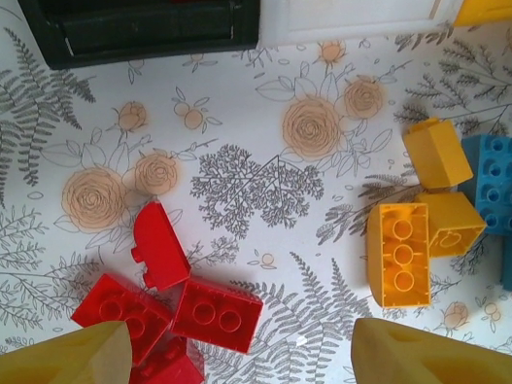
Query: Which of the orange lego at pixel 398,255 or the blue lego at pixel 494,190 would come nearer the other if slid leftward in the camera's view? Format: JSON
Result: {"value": "the blue lego"}
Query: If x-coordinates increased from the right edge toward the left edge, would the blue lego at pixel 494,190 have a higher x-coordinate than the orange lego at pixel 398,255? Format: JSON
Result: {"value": "no"}
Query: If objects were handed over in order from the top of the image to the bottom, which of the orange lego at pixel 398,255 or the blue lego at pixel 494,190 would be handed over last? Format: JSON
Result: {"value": "the orange lego"}
